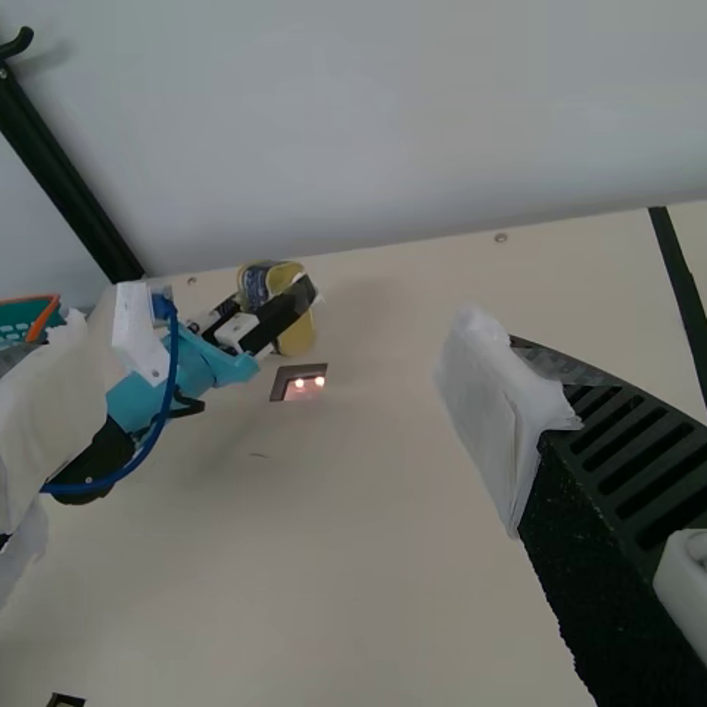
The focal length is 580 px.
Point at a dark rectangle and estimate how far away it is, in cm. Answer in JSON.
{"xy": [286, 377], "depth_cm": 66.1}
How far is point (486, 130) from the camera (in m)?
0.670
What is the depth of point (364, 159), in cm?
72.8
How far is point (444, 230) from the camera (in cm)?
77.3
